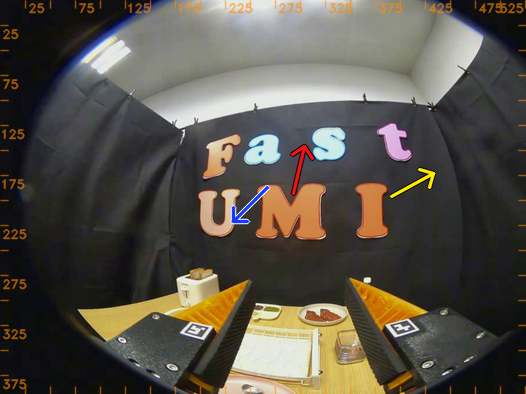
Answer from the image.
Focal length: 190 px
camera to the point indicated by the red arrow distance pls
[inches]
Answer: 38.6
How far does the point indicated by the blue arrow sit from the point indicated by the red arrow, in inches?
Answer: 23.2
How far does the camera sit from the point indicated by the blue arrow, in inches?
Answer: 38.5
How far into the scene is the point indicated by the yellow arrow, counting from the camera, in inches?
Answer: 26.8
